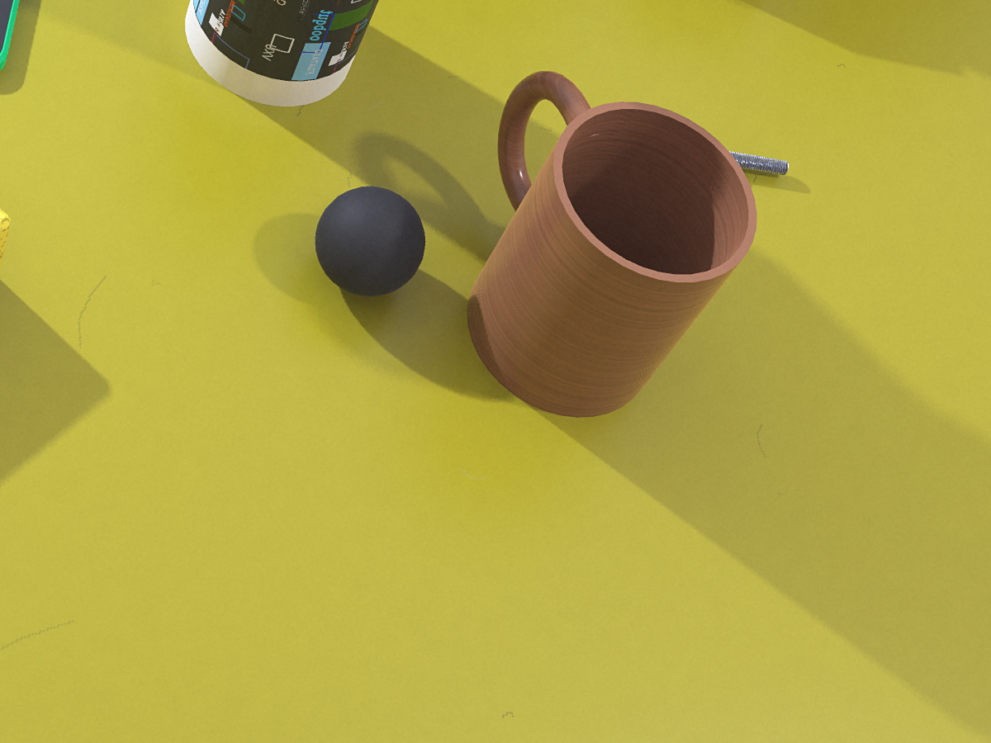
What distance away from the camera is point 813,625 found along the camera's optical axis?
679mm

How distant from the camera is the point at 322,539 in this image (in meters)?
0.632

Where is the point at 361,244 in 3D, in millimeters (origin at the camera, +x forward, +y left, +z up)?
(657, 45, 43)

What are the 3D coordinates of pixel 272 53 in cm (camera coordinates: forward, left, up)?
(69.3, 8.0, 11.3)

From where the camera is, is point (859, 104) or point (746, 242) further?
point (859, 104)

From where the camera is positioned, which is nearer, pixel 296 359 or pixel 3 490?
pixel 3 490

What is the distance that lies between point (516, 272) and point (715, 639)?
0.466ft

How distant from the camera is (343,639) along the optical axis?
0.616 metres

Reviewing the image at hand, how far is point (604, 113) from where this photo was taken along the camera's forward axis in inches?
25.53

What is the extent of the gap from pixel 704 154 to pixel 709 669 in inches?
6.87

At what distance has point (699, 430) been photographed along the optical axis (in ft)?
2.316

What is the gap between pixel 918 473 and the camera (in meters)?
0.730

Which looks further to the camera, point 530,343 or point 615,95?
point 615,95

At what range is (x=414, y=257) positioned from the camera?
66.7 centimetres

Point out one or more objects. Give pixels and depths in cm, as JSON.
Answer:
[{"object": "mug", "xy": [578, 291], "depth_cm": 63.4}]

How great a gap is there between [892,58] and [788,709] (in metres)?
0.322

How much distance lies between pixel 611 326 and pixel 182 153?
0.558ft

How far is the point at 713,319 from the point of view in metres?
0.735
